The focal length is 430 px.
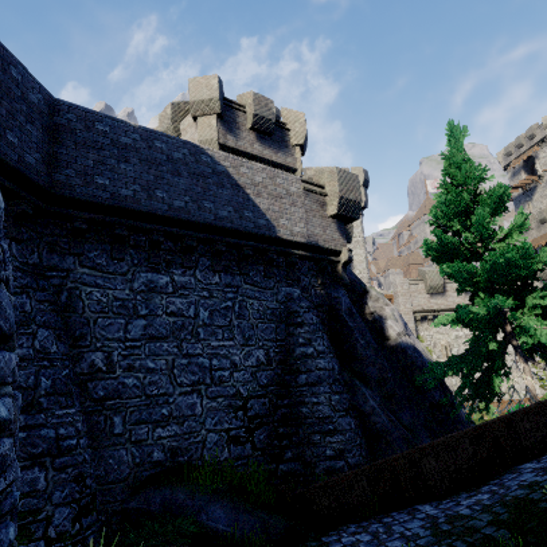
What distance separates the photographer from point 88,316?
1032cm

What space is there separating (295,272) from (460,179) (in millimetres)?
6387

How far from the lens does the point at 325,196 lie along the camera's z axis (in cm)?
1649

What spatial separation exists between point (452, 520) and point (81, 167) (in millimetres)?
11431

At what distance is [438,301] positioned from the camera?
3404 centimetres

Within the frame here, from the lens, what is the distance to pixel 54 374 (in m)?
8.68

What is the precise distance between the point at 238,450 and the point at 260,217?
23.5ft

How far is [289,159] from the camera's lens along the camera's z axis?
72.6 ft

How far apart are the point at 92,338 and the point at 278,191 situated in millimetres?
7817

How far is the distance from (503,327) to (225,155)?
10658mm

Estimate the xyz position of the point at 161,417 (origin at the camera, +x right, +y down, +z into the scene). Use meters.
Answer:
(-2.86, 3.70, 10.85)

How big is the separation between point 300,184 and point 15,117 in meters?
9.17

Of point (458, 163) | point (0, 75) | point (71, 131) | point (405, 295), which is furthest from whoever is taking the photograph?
point (405, 295)

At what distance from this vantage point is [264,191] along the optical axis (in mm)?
14447

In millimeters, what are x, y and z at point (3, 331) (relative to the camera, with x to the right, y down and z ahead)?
(-2266, 490, 3573)

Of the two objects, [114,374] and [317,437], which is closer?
[114,374]

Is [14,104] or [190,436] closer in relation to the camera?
[14,104]

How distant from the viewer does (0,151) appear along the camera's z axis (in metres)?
8.49

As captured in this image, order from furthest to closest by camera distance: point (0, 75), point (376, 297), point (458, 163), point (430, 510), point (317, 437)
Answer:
point (376, 297)
point (458, 163)
point (317, 437)
point (430, 510)
point (0, 75)

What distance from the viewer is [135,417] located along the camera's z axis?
10.4 metres

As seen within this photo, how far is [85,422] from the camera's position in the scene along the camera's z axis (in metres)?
9.18

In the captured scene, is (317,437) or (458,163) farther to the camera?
(458,163)

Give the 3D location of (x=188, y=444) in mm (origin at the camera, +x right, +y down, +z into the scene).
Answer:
(-2237, 4504, 11130)
